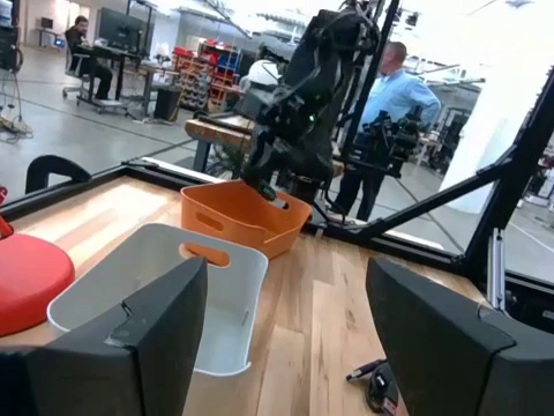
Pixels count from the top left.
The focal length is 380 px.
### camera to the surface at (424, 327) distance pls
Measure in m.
Roughly 0.077 metres from the viewpoint.

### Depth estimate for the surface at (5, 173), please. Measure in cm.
Around 263.1 centimetres.

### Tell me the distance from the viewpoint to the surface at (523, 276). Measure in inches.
Somewhere near 31.1 inches.

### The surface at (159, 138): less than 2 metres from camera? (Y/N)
N

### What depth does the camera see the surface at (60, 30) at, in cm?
Somewhere near 447.2 centimetres.

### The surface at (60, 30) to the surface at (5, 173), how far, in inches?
They're about 108.6 inches apart.

